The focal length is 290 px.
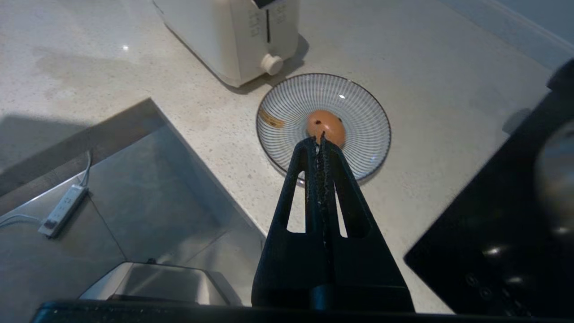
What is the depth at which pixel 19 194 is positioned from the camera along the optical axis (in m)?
0.38

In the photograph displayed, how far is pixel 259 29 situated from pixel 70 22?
35.5 cm

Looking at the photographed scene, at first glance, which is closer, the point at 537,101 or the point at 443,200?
the point at 443,200

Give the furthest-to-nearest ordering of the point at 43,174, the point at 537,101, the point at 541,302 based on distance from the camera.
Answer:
the point at 537,101, the point at 43,174, the point at 541,302

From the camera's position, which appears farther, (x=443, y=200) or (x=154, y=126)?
(x=154, y=126)

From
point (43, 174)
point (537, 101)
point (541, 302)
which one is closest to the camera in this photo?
point (541, 302)

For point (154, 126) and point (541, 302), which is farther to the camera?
point (154, 126)

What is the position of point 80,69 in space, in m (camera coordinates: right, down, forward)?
(-0.314, -0.141, 0.432)

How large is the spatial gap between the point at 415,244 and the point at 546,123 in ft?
1.02

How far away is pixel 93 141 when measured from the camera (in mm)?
405

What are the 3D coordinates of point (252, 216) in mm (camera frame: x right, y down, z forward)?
(-43, 64, 349)

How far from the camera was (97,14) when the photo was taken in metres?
0.49

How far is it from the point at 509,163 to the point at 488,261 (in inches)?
6.14

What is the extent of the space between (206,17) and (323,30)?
0.26m

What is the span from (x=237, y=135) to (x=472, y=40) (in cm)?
49.1

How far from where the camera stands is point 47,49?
1.460 feet

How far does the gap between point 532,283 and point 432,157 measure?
18.2 cm

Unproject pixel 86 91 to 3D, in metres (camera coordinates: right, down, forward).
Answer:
(-0.292, -0.104, 0.414)

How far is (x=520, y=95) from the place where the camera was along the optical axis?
0.49m

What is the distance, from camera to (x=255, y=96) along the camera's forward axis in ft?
1.43

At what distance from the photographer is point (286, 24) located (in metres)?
0.39

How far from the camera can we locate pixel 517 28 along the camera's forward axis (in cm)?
53.2

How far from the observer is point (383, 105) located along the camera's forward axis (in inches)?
17.81
